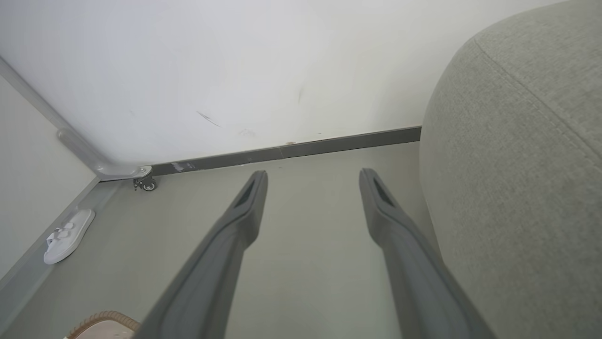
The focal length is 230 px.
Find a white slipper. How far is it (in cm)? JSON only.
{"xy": [68, 235], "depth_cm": 64.4}
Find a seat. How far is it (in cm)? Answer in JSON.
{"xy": [517, 165], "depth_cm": 15.1}
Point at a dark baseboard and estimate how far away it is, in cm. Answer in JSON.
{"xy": [329, 143], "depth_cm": 63.6}
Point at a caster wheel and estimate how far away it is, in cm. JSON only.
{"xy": [149, 186], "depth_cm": 74.3}
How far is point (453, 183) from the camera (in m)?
0.234
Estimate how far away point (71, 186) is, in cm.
67.2
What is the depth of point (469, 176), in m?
0.203
